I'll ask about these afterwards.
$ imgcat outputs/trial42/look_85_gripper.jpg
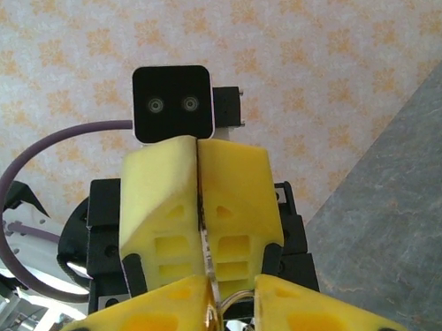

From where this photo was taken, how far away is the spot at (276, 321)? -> Approximately 0.067 metres.
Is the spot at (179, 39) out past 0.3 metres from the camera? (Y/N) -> Y.
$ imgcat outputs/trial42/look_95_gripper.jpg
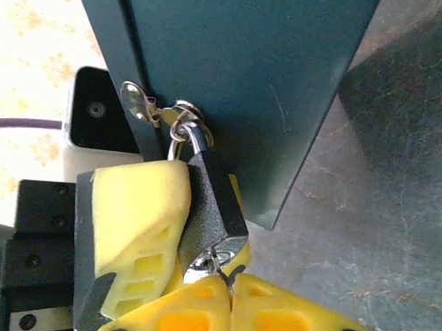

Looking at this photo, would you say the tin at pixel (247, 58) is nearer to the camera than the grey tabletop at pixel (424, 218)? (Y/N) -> Y.
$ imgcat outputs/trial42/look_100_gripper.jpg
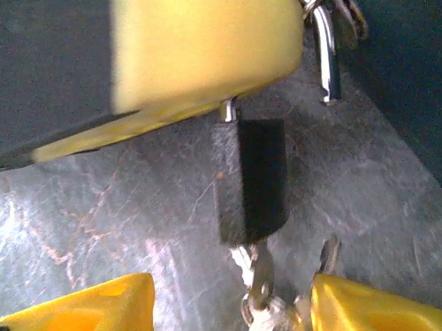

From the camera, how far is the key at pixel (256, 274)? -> Approximately 0.094 metres.
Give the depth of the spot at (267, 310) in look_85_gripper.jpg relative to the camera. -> Approximately 0.071 metres.
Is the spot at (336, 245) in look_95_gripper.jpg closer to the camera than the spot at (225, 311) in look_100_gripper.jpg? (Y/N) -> N.
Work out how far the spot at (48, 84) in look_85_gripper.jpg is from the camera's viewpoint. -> Approximately 0.683 metres.
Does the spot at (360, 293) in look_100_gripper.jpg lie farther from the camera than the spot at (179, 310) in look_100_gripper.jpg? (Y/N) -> N.
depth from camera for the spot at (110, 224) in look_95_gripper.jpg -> Approximately 0.103 metres.
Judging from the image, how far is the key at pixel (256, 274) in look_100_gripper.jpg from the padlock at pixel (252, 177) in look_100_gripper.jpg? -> Approximately 0.031 metres.
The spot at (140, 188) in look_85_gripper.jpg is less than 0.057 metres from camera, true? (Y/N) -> N.
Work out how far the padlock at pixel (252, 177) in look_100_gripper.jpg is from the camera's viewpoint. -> Approximately 0.080 metres.
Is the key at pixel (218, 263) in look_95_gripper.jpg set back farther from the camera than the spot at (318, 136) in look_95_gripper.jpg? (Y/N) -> N.
